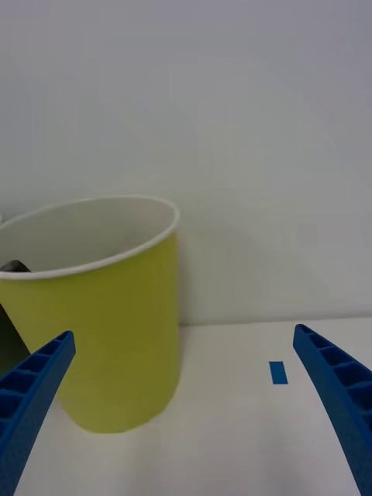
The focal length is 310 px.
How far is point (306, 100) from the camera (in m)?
0.346
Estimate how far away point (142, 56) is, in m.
0.339
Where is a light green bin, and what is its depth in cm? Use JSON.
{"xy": [104, 325], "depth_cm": 26.8}
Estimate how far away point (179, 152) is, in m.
0.378
